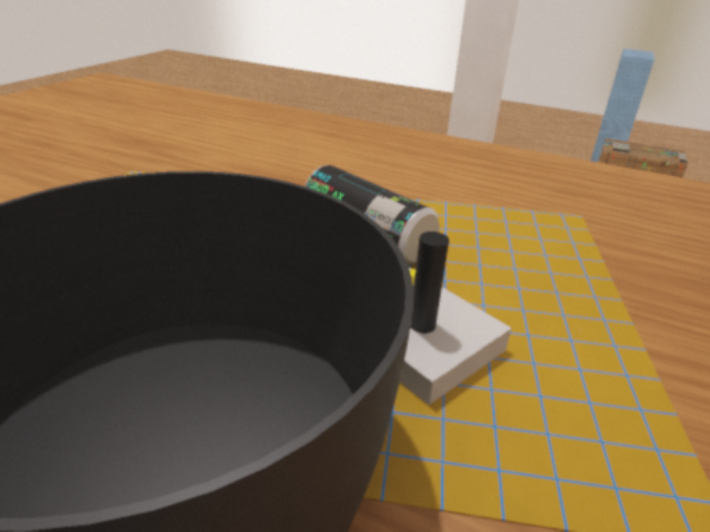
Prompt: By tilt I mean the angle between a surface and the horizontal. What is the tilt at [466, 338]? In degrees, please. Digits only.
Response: 0

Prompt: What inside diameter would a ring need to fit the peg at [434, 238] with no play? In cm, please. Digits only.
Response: 1.9

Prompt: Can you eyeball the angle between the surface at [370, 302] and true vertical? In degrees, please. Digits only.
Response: 5

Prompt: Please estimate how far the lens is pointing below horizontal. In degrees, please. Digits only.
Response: 32

